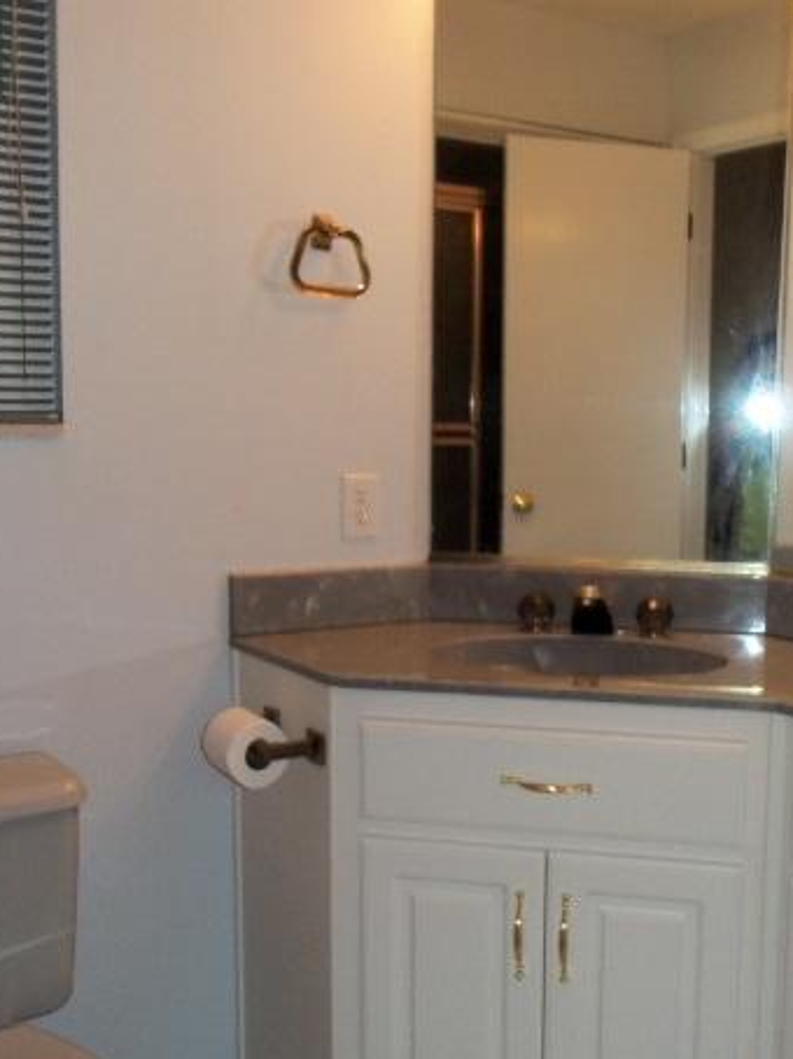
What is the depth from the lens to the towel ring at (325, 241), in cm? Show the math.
Edges: (329, 215), (329, 298)
True span parallel to the image plane ≈ 13.5 cm
Apparent span = 298 - 215 = 83 px
Focal length ≈ 1250 px
Depth = focal length * true span / apparent span = 1250 * 13.5 / 83 = 203.3 cm
